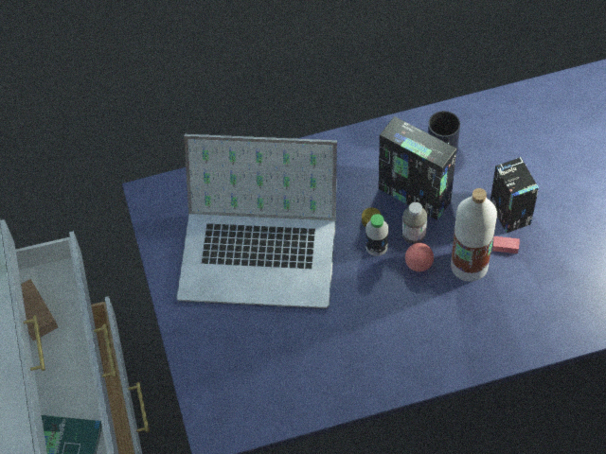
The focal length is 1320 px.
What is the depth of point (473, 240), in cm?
292.7
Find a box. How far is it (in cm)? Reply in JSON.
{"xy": [513, 194], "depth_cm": 301.4}
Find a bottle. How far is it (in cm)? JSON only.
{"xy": [377, 235], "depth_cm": 305.5}
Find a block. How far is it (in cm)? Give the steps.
Position in the image: (506, 244)
Edges: (494, 243), (518, 246)
Span in pixels = sqrt((518 - 494)^2 + (246 - 243)^2) = 24 px
Physical span: about 5.8 cm
Distance = focal length * physical span / span in pixels = 1320 * 5.8 / 24 = 319.0 cm
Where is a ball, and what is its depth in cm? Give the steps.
Position in the image: (418, 257)
Edges: (405, 257), (433, 257)
Span in pixels = 433 - 405 = 28 px
Physical span: about 6.4 cm
Distance = focal length * physical span / span in pixels = 1320 * 6.4 / 28 = 301.7 cm
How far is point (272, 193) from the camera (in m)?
3.144
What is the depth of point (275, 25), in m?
4.539
